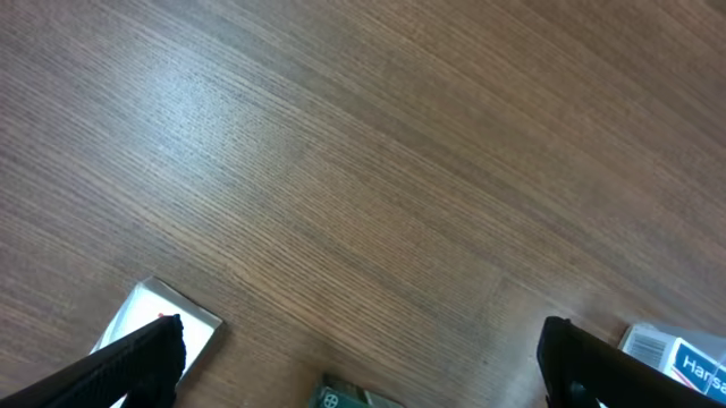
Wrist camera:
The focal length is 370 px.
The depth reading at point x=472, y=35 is 0.265 m.
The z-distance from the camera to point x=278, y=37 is 0.244 m.
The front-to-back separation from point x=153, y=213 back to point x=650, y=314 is 0.052 m.
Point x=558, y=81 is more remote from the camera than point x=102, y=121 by 0.050 m.
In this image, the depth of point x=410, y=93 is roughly 0.256 m.
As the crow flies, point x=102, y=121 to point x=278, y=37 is 0.122 m.
